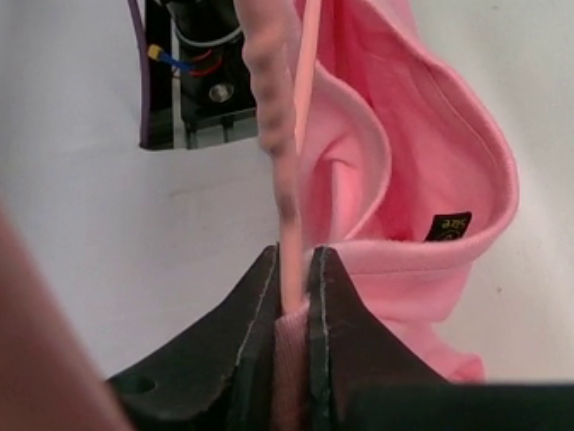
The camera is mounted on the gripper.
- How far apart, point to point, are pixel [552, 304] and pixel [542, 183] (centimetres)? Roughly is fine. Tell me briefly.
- Looks like 9 centimeters.
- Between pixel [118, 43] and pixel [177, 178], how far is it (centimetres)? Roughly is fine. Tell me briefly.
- Around 17 centimeters.
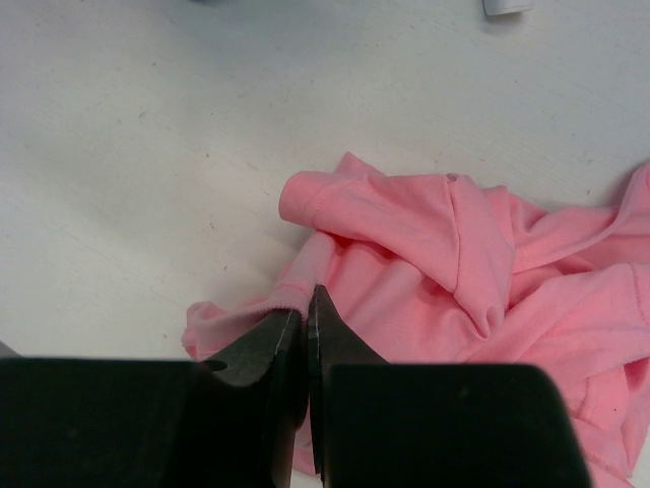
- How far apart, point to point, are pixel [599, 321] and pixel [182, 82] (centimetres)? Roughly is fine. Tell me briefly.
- Looks like 34 centimeters.
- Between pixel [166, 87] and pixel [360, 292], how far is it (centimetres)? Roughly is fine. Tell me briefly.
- Around 24 centimeters.
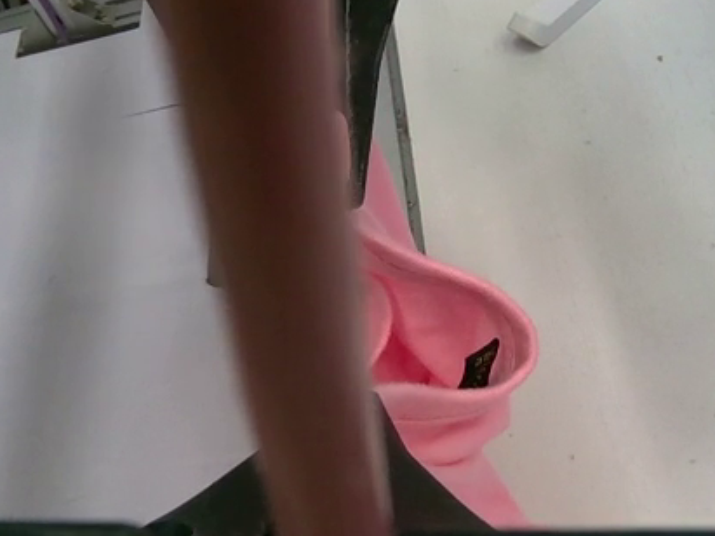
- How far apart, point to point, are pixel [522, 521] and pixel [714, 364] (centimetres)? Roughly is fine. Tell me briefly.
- Looks like 15 centimeters.
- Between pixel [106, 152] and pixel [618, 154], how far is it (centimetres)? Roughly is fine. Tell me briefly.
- Around 45 centimeters.
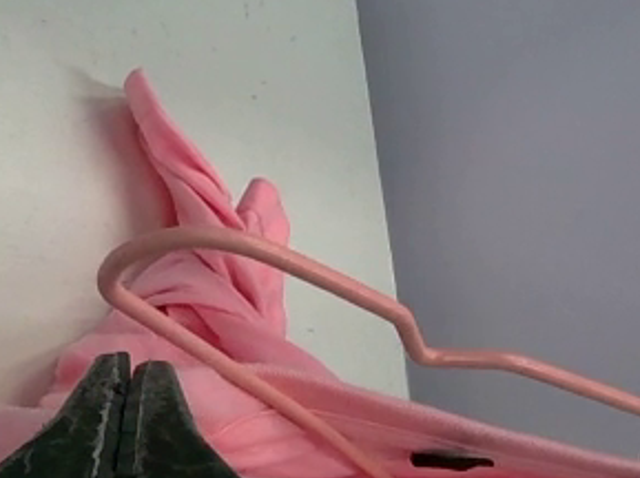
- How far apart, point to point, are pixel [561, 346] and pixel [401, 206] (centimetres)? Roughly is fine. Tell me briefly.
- Looks like 19 centimeters.
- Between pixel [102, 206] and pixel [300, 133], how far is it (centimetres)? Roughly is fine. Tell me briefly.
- Around 24 centimeters.
